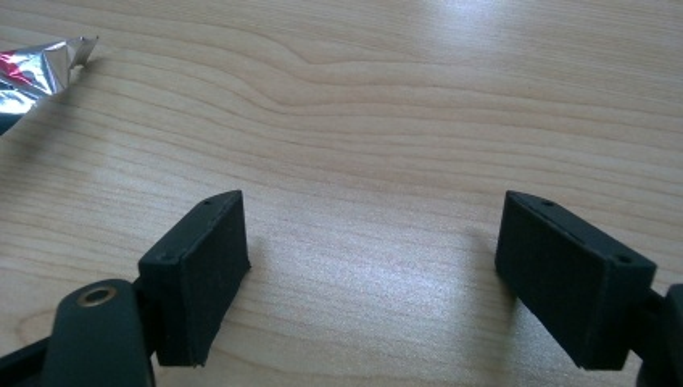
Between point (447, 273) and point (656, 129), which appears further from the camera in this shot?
point (656, 129)

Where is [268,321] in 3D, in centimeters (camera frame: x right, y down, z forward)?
(-2.0, 3.5, 9.5)

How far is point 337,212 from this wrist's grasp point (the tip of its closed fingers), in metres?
0.010

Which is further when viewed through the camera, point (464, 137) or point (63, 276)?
point (464, 137)

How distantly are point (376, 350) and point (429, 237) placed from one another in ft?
0.118

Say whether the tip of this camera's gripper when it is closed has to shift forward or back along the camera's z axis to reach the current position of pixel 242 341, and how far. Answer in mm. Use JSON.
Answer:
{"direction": "back", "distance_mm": 20}

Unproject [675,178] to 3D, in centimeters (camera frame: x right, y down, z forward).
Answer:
(11.1, -0.5, 11.5)

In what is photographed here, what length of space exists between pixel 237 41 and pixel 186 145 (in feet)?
0.188

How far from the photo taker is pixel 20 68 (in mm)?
114

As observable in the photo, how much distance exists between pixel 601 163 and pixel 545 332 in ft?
0.211

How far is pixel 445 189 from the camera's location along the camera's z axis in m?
0.114

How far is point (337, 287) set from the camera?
99 mm

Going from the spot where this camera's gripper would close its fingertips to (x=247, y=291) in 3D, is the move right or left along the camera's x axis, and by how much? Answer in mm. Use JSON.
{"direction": "left", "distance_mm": 35}

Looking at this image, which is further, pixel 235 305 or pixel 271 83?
pixel 271 83

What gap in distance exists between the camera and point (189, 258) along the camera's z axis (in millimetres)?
62

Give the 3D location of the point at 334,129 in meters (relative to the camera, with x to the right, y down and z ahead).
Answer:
(-0.002, -0.023, 0.127)

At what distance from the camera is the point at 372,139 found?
0.124m

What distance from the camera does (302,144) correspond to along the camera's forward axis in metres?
0.124

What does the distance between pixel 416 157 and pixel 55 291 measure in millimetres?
117

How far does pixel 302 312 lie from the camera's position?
0.096 meters

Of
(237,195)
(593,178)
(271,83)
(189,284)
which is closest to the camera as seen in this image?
(189,284)

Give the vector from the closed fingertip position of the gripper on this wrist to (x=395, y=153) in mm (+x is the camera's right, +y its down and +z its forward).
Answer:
(10, -22, 9)

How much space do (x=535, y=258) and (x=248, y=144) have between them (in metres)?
0.095

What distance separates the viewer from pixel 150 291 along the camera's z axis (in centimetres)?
6.1

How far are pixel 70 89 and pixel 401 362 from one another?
0.518ft

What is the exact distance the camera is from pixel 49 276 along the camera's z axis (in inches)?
4.00

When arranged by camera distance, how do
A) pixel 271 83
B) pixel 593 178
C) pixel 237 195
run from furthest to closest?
pixel 271 83 > pixel 593 178 > pixel 237 195
